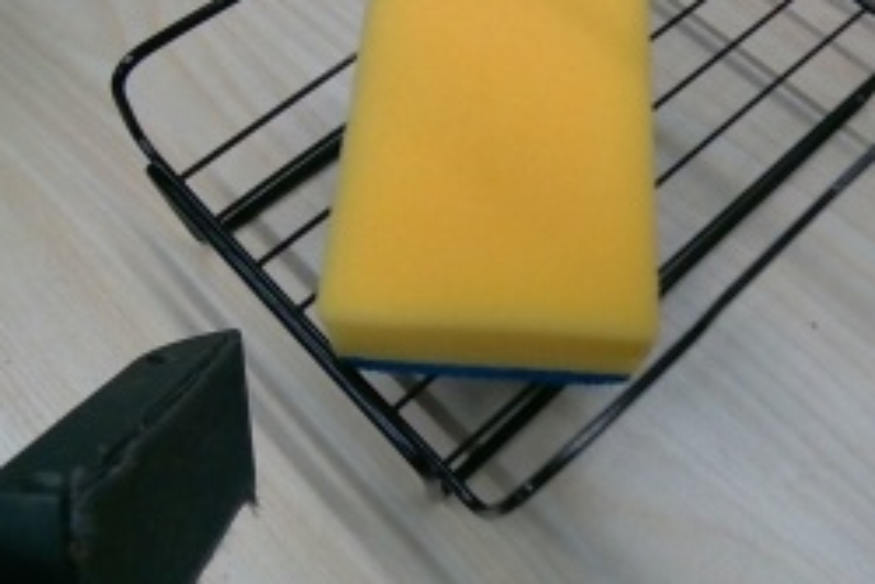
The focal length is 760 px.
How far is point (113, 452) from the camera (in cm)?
6.7
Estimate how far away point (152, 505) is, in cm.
7.1
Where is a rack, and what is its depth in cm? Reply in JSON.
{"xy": [785, 50], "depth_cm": 27.1}
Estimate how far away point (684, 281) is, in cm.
23.3
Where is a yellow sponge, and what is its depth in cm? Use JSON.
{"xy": [491, 278], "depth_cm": 15.1}
